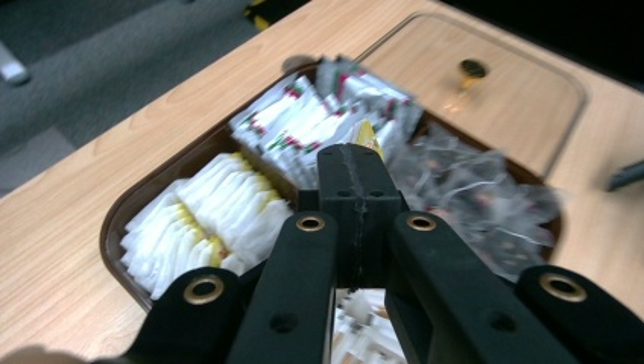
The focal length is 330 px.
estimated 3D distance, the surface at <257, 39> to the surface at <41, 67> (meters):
1.262
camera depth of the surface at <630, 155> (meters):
0.354
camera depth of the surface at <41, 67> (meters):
1.208
